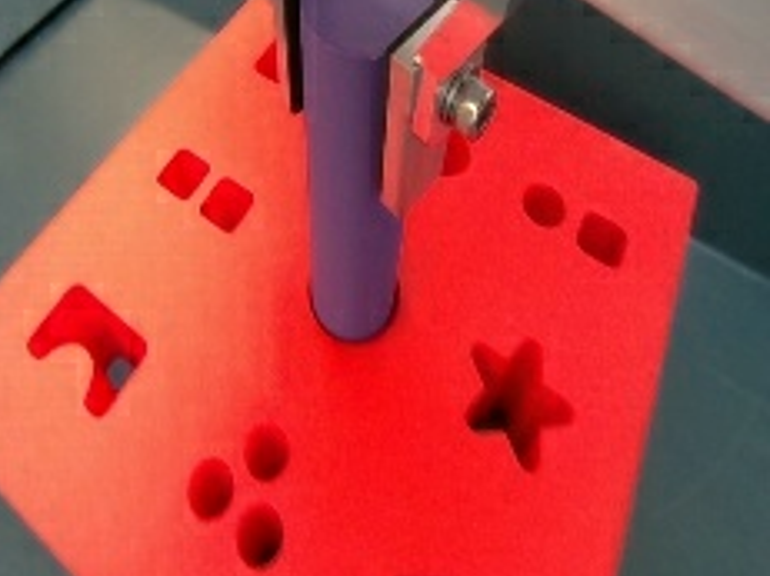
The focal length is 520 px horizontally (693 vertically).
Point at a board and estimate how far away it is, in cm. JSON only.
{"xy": [118, 487], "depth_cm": 17.0}
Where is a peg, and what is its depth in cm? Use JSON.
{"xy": [351, 154], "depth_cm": 13.7}
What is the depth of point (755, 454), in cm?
22.4
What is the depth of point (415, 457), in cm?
17.5
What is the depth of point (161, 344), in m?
0.193
